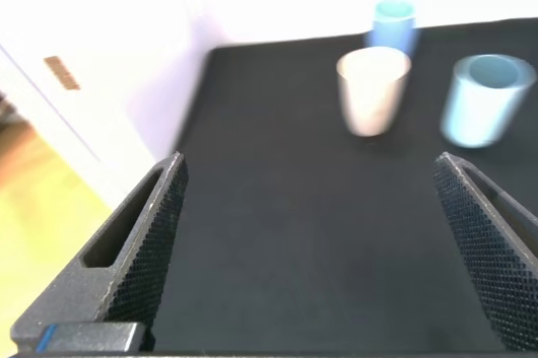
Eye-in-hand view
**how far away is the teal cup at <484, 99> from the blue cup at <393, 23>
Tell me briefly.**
Straight-line distance, the blue cup at <393, 23> to the teal cup at <484, 99>: 0.187m.

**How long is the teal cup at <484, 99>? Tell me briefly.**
A ruler laid along the teal cup at <484, 99> would read about 0.116m.

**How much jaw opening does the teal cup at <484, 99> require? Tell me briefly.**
In reality, the teal cup at <484, 99> is 0.079m wide.

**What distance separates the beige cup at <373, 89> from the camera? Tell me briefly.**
The estimated depth of the beige cup at <373, 89> from the camera is 0.407m.

